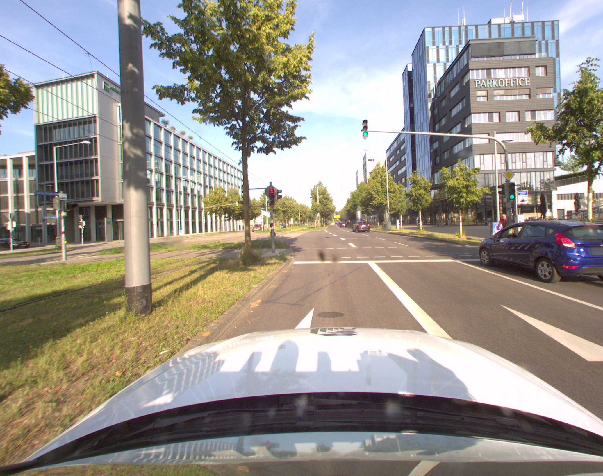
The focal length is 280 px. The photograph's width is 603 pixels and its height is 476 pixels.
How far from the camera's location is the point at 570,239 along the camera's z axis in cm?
557

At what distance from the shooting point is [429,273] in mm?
7713

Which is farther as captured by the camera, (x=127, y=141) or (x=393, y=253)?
(x=393, y=253)

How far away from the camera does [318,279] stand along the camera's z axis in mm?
7618

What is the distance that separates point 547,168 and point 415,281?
48.1 m

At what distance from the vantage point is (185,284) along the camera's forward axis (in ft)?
23.1

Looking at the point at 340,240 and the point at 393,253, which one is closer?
the point at 393,253

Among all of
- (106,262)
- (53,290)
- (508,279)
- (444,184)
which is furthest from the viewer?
(444,184)

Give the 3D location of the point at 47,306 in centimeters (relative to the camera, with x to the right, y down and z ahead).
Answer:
(-476, 127, 597)

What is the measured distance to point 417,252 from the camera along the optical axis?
41.5 ft

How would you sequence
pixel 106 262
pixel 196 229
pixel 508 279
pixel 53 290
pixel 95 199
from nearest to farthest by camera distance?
pixel 508 279
pixel 53 290
pixel 106 262
pixel 95 199
pixel 196 229

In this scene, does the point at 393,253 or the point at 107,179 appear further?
the point at 107,179

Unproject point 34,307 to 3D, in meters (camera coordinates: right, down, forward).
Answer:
(-5.02, 1.28, 6.00)

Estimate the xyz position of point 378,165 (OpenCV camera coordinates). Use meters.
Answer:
(12.49, -11.49, 43.49)

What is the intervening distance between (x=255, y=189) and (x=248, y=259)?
5134 mm

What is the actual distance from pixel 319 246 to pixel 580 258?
13.1 metres

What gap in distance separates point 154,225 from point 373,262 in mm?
62049

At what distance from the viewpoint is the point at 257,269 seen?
27.9 feet

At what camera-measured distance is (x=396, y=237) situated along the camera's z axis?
23.6 m

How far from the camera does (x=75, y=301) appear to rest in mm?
6380

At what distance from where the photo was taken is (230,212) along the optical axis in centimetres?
7626

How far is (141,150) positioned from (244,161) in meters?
5.79

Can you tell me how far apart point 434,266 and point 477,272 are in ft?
4.76
